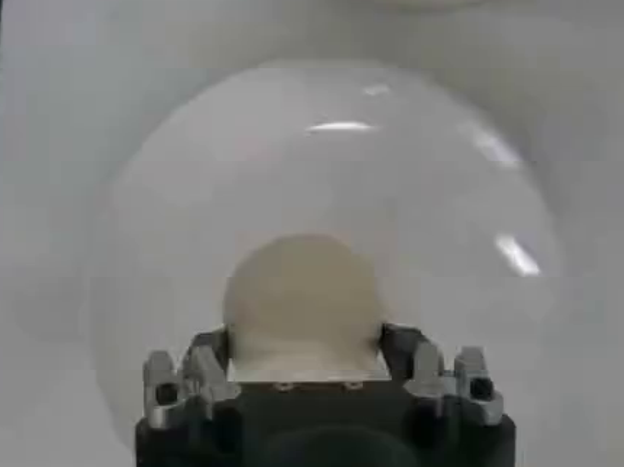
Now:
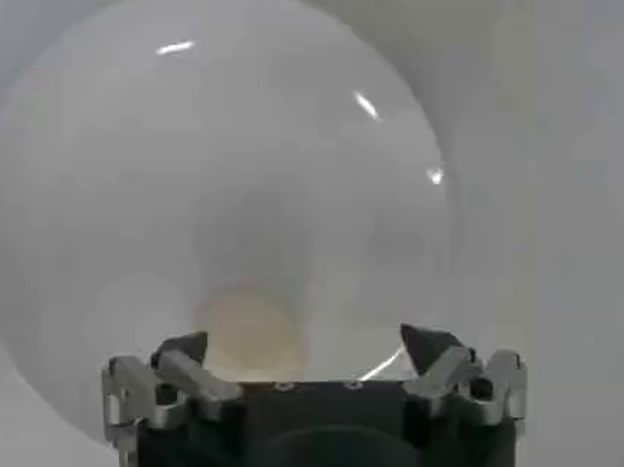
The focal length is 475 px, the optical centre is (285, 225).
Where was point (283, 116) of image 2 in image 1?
[386, 192]
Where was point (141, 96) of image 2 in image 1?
[245, 171]
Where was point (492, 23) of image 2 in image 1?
[614, 90]
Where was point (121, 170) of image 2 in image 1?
[222, 244]
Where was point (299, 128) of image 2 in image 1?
[402, 204]
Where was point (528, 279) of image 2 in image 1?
out of view
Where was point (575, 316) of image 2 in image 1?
out of view
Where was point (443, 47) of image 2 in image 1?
[558, 116]
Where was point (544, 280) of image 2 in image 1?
out of view
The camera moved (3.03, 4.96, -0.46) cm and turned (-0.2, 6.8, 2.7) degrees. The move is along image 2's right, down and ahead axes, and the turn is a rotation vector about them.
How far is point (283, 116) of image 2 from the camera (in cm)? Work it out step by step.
Match in image 1: (386, 192)
Lens distortion: small
Corrected for the turn = (386, 192) rotated by (0.2, -6.8, -2.7) degrees = (327, 188)
Disparity in y = 188 − 116 = 72 px
Pixels from centre = 188 − 225 = -37 px
Depth = (focal length × move down − pixels from centre × move ahead) ÷ disparity = (475 × 4.96 − (-37) × (-0.46)) ÷ 72 = (2356 − 17.02) ÷ 72 = 2338.98 ÷ 72 = 32.5 cm
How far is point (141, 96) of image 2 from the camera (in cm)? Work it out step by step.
Match in image 1: (245, 171)
Lens distortion: small
Corrected for the turn = (245, 171) rotated by (0.2, -6.8, -2.7) degrees = (185, 172)
Disparity in y = 172 − 96 = 76 px
Pixels from centre = 172 − 225 = -53 px
Depth = (focal length × move down − pixels from centre × move ahead) ÷ disparity = (475 × 4.96 − (-53) × (-0.46)) ÷ 76 = (2356 − 24.38) ÷ 76 = 2331.62 ÷ 76 = 30.7 cm
